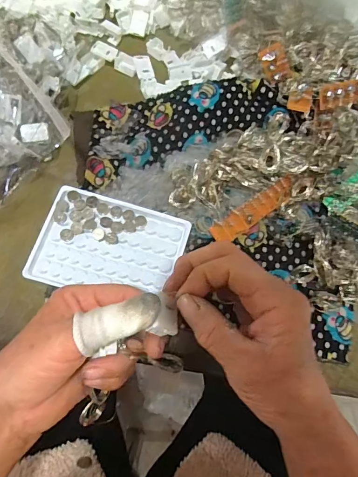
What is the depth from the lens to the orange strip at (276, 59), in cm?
36.9
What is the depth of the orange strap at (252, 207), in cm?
35.4
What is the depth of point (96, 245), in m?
0.333
